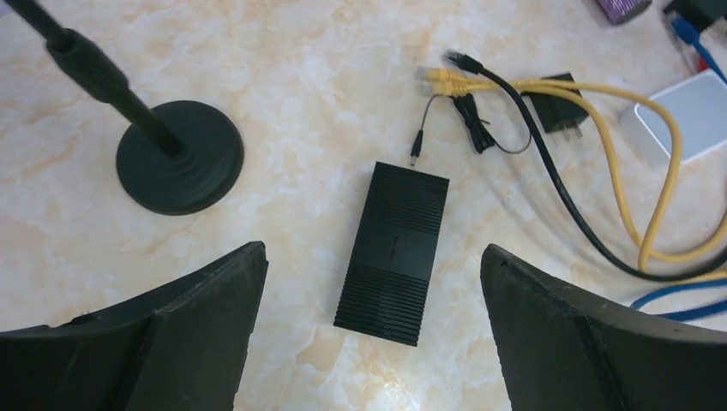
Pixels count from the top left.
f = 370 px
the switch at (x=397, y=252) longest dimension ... 0.14 metres
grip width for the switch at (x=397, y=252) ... 0.06 metres
